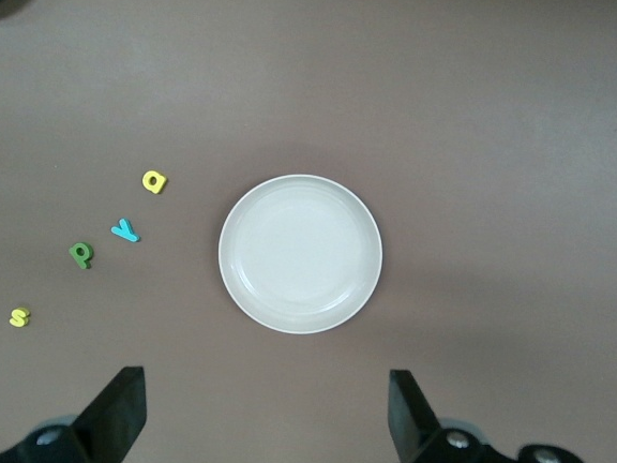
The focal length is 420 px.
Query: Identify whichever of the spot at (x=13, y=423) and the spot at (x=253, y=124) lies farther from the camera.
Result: The spot at (x=13, y=423)
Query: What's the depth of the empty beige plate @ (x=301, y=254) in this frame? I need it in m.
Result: 0.525 m
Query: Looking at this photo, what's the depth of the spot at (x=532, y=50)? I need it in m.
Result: 0.485 m
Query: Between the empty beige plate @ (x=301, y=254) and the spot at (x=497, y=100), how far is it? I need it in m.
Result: 0.300 m
